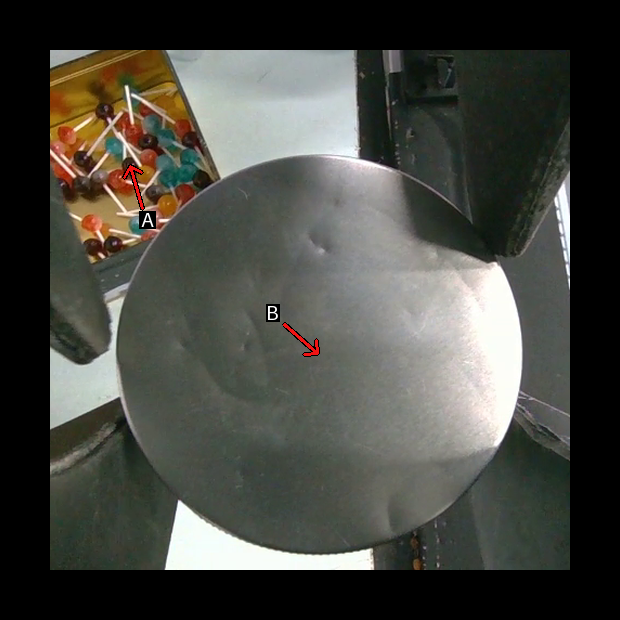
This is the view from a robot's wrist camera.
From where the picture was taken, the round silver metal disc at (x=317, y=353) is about 0.093 metres away.
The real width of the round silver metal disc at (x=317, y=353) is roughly 0.080 metres.
